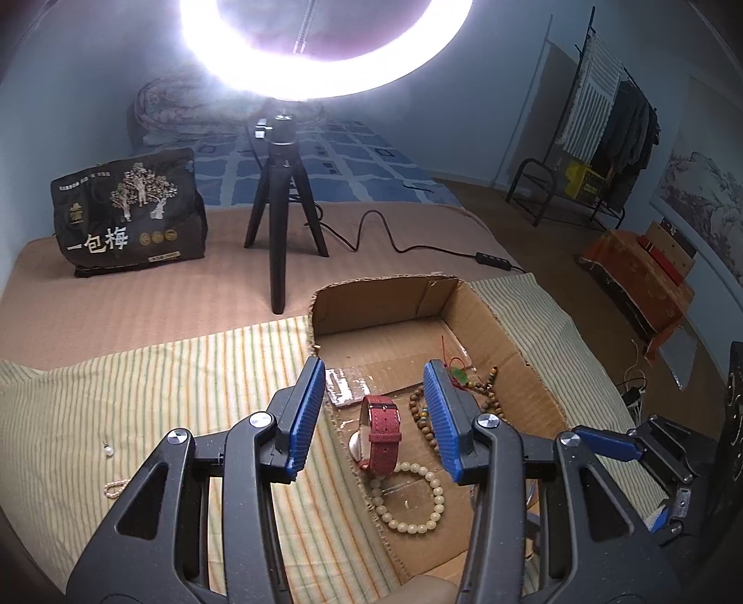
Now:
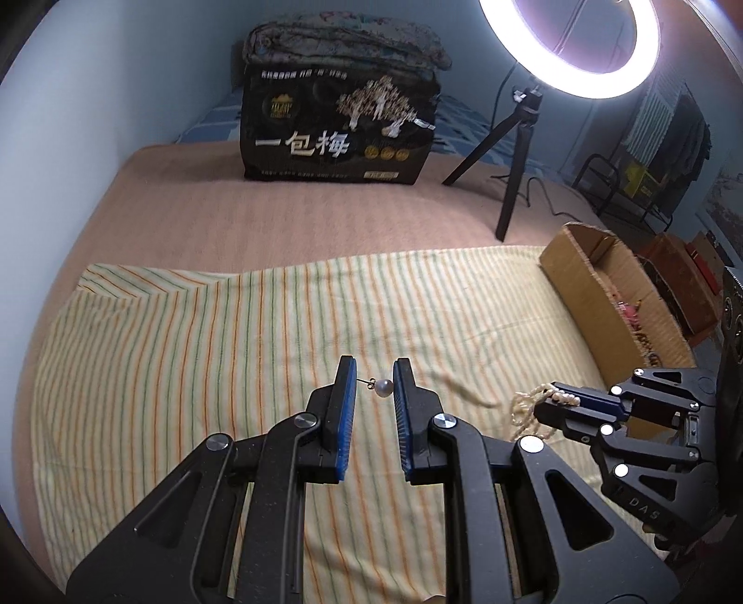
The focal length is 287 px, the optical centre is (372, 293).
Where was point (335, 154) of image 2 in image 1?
[120, 246]
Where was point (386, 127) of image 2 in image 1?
[153, 210]
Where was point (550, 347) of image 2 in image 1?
hidden
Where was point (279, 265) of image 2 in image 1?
[66, 363]
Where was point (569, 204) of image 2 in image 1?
[436, 232]
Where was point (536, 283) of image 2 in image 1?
[288, 370]
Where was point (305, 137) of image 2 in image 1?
[96, 237]
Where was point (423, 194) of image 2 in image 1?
[205, 269]
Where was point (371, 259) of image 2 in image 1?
[115, 357]
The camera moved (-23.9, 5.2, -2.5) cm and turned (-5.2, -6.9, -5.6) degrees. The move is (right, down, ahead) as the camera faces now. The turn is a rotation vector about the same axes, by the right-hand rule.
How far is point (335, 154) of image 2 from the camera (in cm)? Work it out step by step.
Match in image 1: (120, 246)
Lens distortion: too large to triangulate
Estimated depth ≈ 31.4 cm
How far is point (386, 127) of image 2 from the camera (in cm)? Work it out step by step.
Match in image 1: (153, 210)
Lens distortion: too large to triangulate
Estimated depth ≈ 30.5 cm
